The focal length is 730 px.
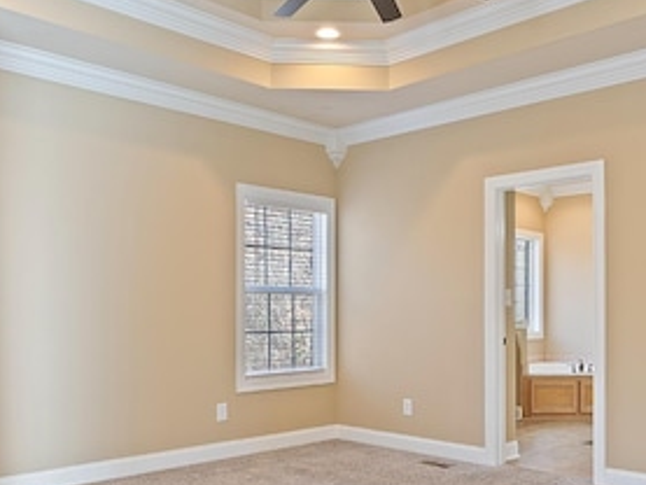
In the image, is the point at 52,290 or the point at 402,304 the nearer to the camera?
the point at 52,290

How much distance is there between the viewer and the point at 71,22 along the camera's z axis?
14.3ft

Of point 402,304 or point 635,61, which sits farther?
point 402,304

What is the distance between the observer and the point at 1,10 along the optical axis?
4135 millimetres

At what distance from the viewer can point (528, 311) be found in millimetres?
8857

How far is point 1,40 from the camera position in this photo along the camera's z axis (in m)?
4.62

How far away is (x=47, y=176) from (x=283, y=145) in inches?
76.6

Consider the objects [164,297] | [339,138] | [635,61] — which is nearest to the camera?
[635,61]

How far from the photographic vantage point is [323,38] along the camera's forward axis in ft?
16.9

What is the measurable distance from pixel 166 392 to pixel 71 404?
26.4 inches

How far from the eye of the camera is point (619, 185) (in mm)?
4558

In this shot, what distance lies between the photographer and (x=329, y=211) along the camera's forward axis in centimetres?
637

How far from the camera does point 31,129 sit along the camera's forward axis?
477 cm

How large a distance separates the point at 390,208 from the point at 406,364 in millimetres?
1286

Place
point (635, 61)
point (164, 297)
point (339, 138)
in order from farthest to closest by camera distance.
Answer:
point (339, 138)
point (164, 297)
point (635, 61)

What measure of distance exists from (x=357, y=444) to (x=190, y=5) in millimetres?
3529

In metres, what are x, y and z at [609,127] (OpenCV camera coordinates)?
(1.87, -0.74, 4.64)

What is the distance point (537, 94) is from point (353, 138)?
1.80m

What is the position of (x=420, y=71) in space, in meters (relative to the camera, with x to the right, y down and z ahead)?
(0.69, -1.16, 5.06)

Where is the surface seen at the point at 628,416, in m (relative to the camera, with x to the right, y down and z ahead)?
(1.93, 1.10, 4.36)

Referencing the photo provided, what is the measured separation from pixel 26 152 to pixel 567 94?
3.49m

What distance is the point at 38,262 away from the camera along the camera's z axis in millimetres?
4734
